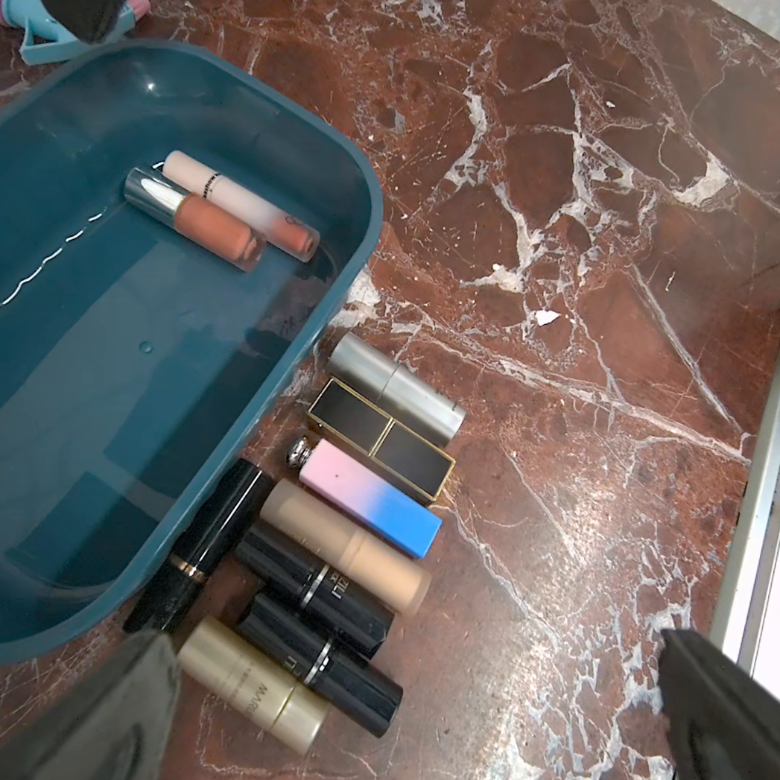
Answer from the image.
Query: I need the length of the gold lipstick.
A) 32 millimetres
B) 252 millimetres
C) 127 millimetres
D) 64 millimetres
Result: D)
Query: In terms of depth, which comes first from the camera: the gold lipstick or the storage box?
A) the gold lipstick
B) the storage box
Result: A)
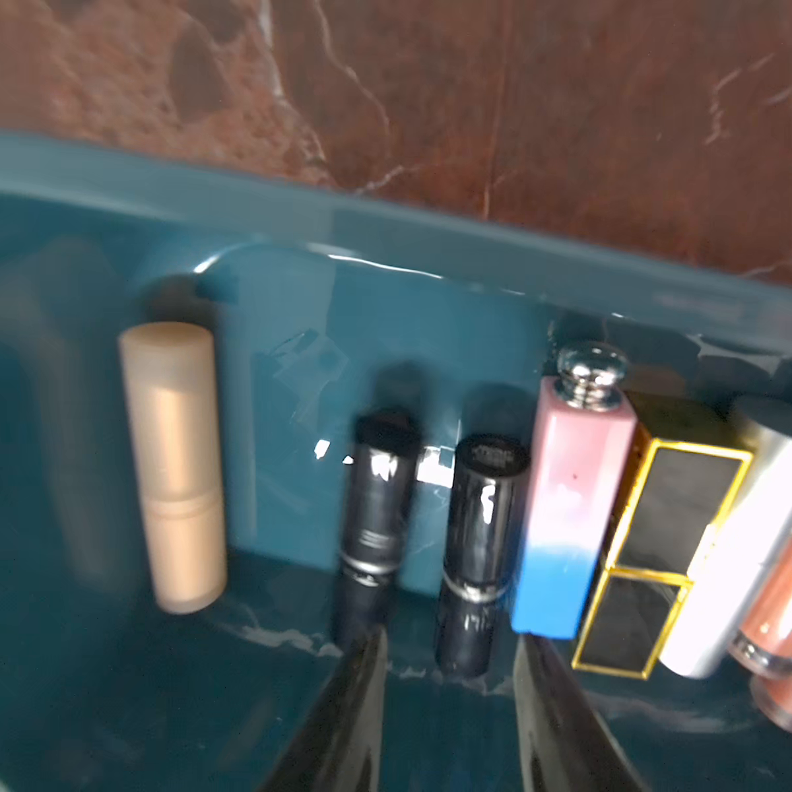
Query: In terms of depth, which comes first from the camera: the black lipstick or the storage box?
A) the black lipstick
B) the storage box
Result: B)
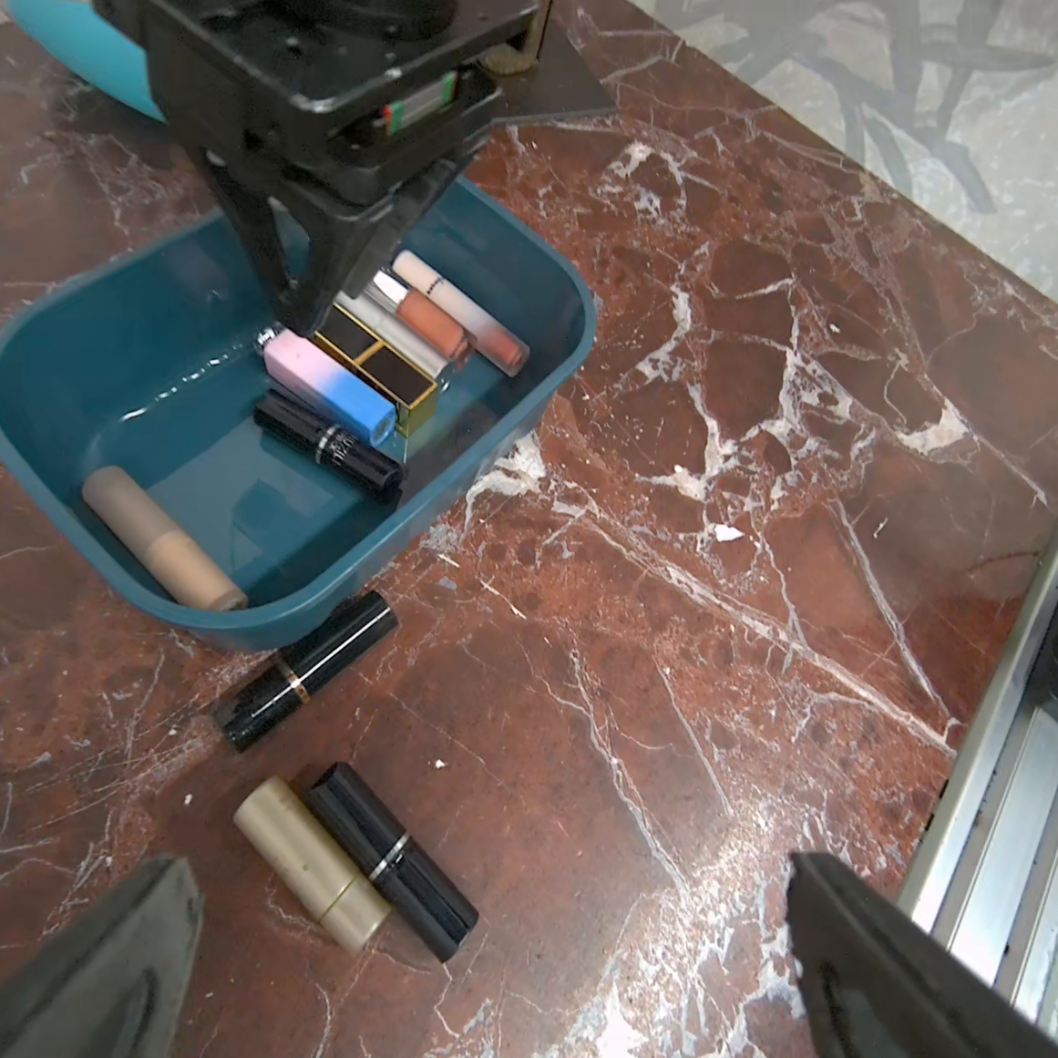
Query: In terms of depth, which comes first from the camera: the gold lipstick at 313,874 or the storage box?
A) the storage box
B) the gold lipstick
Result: B)
